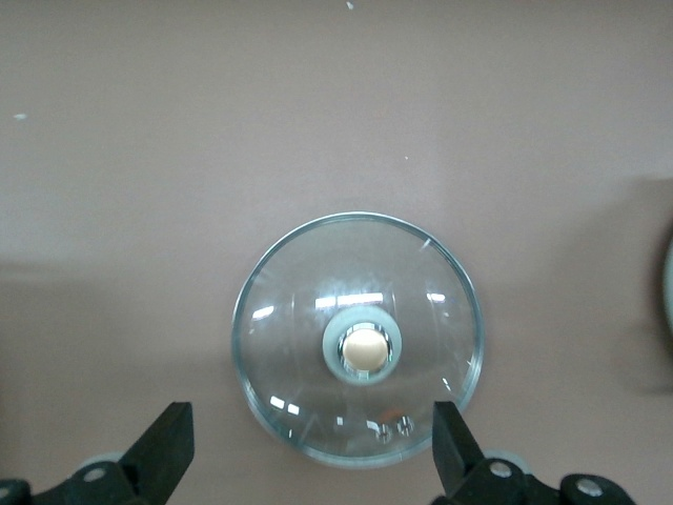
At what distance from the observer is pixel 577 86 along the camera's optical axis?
41.3 cm

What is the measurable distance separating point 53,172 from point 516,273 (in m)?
0.46

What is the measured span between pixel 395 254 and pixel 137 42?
329 mm

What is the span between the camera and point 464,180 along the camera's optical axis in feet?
1.33

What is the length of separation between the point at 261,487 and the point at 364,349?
0.576ft

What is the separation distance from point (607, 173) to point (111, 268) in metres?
0.50

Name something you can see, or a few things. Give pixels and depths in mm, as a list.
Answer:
- lid [358,337]: 338 mm

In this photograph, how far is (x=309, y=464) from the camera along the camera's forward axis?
1.266ft

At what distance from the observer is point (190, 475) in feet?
1.25

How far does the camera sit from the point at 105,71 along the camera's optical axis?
0.40 meters

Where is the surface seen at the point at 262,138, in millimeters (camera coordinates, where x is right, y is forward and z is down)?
(-76, 398, -116)

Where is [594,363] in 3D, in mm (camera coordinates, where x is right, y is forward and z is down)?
(253, 400, 105)

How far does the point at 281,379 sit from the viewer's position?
1.270ft

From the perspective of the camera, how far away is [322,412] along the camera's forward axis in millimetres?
388

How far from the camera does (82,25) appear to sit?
0.40m
